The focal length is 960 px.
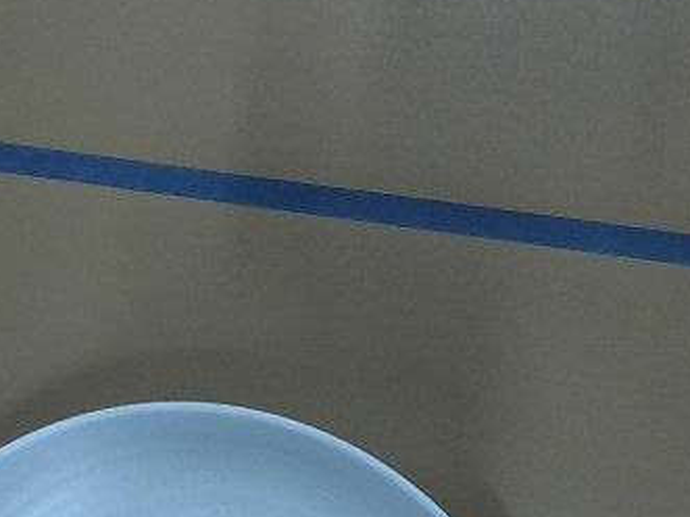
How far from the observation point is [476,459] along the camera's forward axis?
308 mm

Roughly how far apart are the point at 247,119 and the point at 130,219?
51mm

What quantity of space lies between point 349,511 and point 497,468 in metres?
0.05

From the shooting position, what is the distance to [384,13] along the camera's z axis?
1.037ft

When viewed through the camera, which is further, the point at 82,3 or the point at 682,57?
the point at 82,3

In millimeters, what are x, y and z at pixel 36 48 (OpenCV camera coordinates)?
(-104, -71, 330)

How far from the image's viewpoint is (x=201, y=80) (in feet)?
1.06

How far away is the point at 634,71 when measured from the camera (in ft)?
1.00

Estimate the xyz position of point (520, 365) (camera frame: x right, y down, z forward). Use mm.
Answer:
(56, 34, 307)

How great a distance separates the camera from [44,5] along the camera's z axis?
0.33 m

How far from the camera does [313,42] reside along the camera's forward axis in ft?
1.04

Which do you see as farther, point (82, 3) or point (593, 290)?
point (82, 3)

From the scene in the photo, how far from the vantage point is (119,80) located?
326 millimetres

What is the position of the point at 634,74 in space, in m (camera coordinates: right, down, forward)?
(0.093, -0.059, 0.305)

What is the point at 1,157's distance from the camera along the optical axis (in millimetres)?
329

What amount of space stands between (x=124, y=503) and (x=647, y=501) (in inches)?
6.58

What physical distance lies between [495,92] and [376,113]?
0.128ft

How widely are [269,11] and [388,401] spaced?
13.4 cm

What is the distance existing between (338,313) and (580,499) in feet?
0.32

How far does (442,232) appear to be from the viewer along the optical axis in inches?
12.24

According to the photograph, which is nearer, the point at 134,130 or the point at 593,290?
the point at 593,290
